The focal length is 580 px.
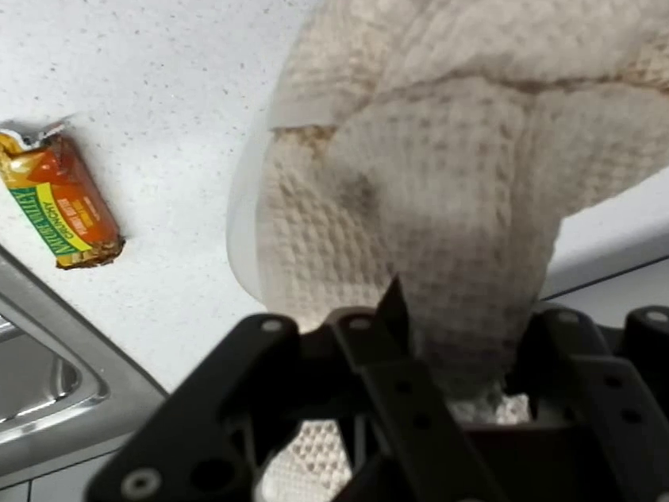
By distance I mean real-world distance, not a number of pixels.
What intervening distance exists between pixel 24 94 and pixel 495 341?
0.291 meters

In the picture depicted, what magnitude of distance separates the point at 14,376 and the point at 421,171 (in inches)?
21.27

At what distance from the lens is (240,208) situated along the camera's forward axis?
298 millimetres

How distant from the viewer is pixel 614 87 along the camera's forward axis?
12.4 centimetres

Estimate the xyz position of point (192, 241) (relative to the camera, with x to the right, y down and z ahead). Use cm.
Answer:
(-10.4, -0.7, 42.6)

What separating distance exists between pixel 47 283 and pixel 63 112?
158 millimetres

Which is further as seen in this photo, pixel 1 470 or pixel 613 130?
pixel 1 470

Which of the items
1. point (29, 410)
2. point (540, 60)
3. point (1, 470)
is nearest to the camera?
point (540, 60)

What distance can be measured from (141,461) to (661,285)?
713mm

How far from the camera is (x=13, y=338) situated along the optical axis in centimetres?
52.3

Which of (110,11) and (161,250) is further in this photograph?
(161,250)

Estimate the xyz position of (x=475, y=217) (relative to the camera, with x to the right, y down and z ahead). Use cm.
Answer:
(2.9, -0.7, 12.2)

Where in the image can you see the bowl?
(245,227)

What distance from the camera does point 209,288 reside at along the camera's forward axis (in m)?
0.474

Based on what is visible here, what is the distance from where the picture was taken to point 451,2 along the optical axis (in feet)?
0.399

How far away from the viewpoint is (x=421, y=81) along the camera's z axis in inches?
4.95

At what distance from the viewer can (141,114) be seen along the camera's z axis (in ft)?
1.099

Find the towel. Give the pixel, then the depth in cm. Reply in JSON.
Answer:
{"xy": [467, 152], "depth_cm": 11.8}

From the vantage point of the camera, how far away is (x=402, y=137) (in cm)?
12.4
